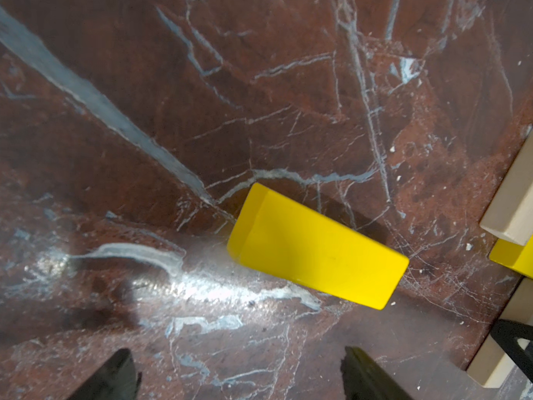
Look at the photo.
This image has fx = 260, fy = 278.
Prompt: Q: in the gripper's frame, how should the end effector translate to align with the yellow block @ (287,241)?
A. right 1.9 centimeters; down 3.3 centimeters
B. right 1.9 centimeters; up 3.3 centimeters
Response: B

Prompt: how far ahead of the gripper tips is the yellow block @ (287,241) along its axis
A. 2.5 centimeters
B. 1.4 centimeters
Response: A

